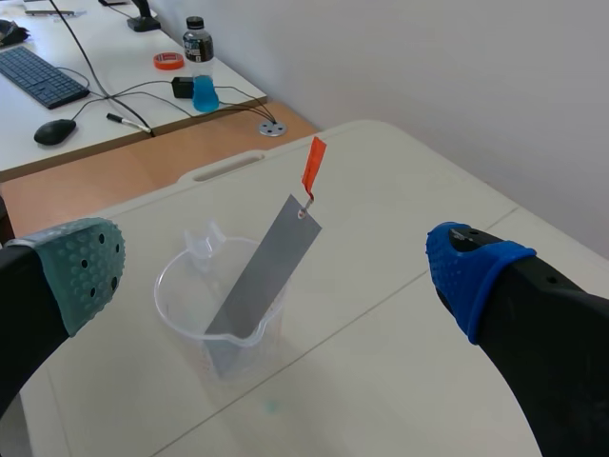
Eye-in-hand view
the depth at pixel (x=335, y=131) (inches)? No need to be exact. I'd estimate 22 inches.
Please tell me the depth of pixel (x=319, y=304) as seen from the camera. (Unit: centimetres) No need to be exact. Close to 36 centimetres.
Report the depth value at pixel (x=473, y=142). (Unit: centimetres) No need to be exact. Around 64 centimetres.
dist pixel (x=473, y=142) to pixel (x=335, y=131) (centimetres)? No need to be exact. Close to 25 centimetres.
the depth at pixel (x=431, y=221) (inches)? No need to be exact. Maybe 18 inches.
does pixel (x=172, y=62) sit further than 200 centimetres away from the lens Nope.
